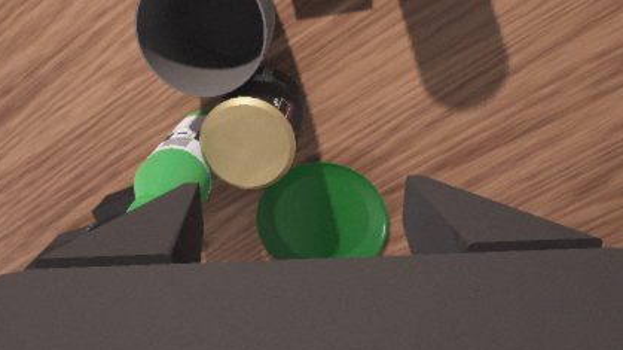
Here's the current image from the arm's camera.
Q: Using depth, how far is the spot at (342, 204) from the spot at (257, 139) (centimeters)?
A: About 16.4 cm
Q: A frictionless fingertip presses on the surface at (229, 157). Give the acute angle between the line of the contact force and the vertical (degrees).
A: About 0 degrees
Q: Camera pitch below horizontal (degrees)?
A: About 66 degrees
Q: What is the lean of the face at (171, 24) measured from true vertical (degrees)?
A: About 6 degrees
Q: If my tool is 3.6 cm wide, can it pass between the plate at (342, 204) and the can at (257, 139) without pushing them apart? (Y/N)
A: N
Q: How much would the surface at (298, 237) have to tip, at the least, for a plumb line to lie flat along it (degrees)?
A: About 90 degrees
